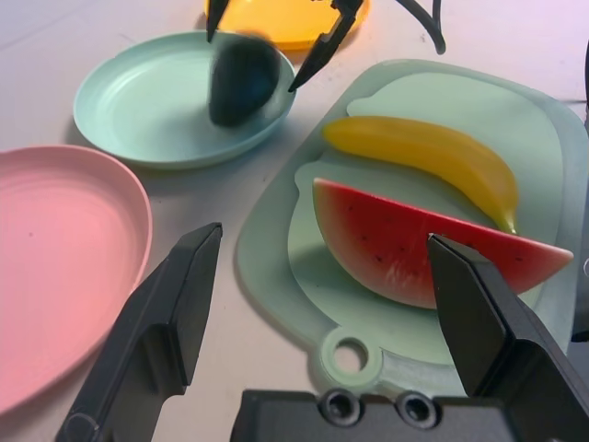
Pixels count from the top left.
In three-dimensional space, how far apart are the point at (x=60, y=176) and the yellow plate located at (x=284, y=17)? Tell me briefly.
306 mm or so.
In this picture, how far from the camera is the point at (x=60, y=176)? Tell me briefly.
It's roughly 293 mm from the lens.
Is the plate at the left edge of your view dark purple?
No, the plate at the left edge is pink.
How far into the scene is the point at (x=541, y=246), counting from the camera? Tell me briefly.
Roughly 170 mm.
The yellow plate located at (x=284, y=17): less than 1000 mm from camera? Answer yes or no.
yes
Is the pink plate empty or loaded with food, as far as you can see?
It looks empty.
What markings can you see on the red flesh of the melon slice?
It has small dark seed-like specks on it.
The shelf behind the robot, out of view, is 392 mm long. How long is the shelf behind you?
The shelf behind me is 392 mm long.
